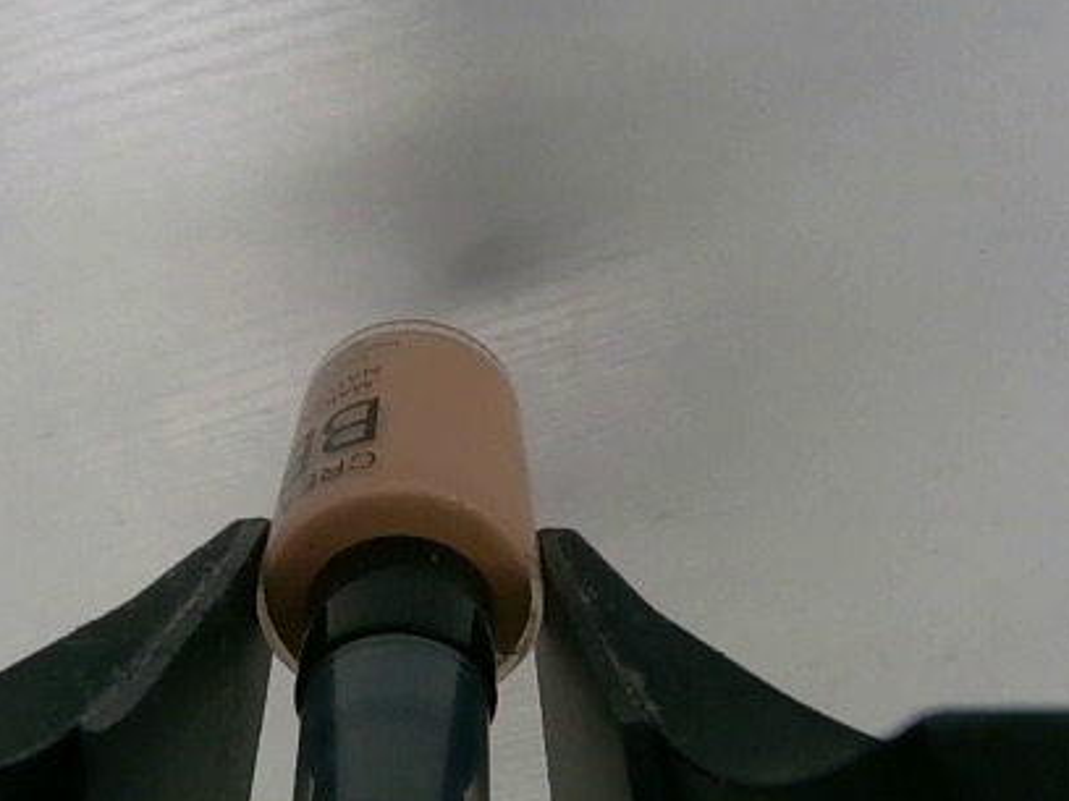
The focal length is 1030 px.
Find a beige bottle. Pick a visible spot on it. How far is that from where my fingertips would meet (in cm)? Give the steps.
Where the fingertips would meet: pixel (407, 544), depth ≈ 14.9 cm
Beige bottle: pixel (399, 556), depth ≈ 12.1 cm
Forward = object depth − fingertip depth = 12.1 − 14.9 = -2.8 cm
Right of the fingertips ≈ 0.0 cm
Down from the fingertips ≈ -0.2 cm
Total distance = √(forward² + right² + down²) = √((-2.8)² + 0.0² + (-0.2)²) = 2.8 cm
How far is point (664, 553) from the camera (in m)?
0.247
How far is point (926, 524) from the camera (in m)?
0.245
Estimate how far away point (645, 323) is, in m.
0.223
